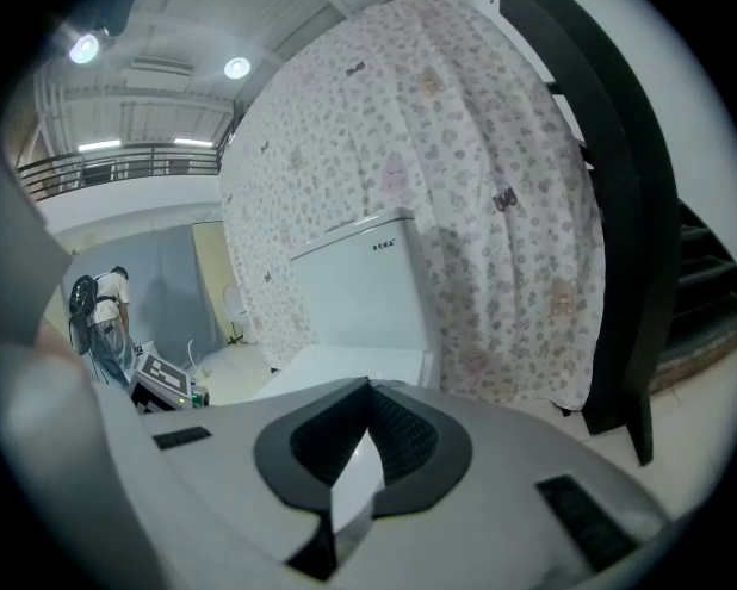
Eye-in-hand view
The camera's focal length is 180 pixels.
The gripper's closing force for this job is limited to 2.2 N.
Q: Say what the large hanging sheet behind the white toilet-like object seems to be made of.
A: Fabric
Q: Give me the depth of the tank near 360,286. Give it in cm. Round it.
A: 41 centimeters
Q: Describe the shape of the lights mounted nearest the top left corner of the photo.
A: They are round.
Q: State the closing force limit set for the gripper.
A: 2.2 N
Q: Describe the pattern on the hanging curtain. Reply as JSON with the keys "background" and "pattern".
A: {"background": "white or pale", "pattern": "scattered small grey-brown blotches with dark bows and cartoon-like figures"}
